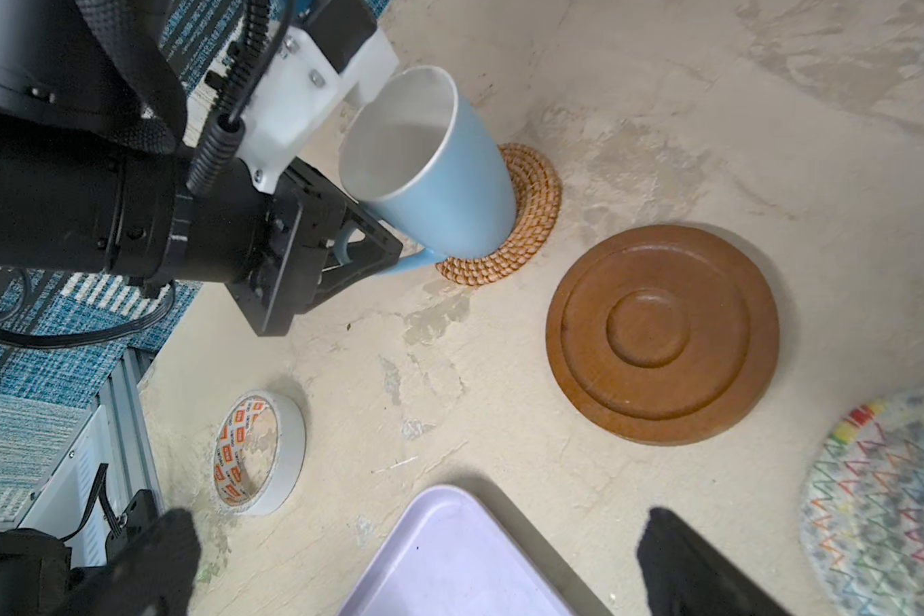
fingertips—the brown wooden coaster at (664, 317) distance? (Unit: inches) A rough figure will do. 8
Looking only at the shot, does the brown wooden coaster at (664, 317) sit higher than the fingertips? yes
